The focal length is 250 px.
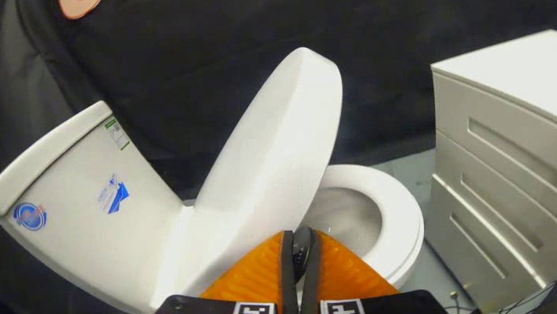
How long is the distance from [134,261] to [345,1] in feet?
3.55

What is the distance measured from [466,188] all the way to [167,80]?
111.7cm

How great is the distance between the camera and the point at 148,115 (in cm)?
109.0

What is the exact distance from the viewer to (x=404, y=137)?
3.502 ft

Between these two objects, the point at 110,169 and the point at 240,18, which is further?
the point at 240,18

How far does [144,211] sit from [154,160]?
32.35 inches

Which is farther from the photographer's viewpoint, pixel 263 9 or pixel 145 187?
pixel 263 9

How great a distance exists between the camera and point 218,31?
0.83 meters

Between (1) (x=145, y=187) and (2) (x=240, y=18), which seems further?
(2) (x=240, y=18)

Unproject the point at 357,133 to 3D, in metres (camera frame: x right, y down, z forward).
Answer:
(0.350, -0.114, 1.072)

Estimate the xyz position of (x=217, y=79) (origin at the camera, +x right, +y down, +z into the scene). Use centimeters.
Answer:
(-25.4, -35.1, 95.5)

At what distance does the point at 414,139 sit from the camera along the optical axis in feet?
3.51

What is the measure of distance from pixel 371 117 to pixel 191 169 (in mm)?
941

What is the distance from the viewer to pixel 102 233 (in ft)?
1.25

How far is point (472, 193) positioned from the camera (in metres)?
0.35

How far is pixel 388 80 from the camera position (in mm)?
901

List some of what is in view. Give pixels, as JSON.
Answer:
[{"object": "raised glossy white toilet lid", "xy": [274, 152]}, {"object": "white drawer cabinet", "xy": [525, 167]}]

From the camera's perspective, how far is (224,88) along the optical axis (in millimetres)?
977
